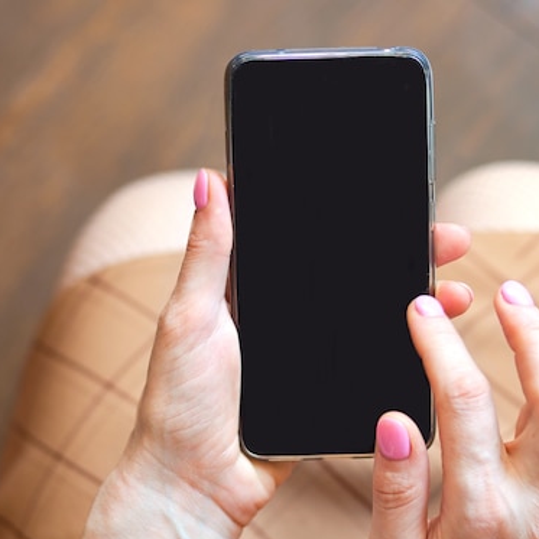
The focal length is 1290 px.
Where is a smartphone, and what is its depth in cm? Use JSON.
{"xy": [330, 244], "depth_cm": 48.5}
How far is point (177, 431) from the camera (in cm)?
46.7
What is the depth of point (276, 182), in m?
0.480
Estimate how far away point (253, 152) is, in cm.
47.7
